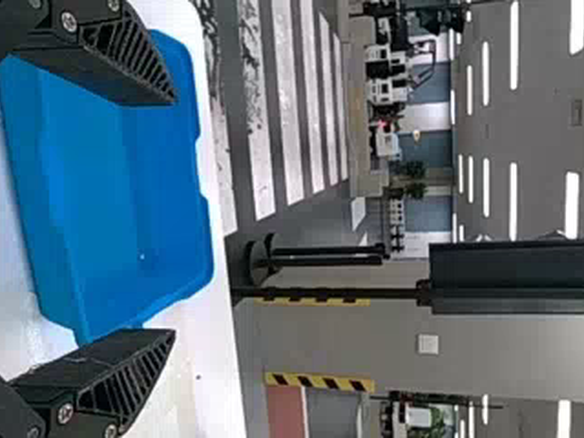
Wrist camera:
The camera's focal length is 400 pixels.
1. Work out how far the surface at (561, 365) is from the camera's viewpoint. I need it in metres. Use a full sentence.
The z-distance from the camera to the surface at (561, 365) is 2.251 metres.
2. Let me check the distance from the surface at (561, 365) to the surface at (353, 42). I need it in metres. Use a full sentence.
The segment joining the surface at (561, 365) and the surface at (353, 42) has a length of 5.795 metres.
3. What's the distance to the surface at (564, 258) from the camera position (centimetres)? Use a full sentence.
In this image, the depth of the surface at (564, 258) is roughly 158.9 centimetres.
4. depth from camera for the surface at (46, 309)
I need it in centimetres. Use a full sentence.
Relative to the camera, the surface at (46, 309) sits at a depth of 38.3 centimetres.
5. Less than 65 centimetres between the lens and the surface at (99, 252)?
Yes.
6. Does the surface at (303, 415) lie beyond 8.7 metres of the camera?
No.
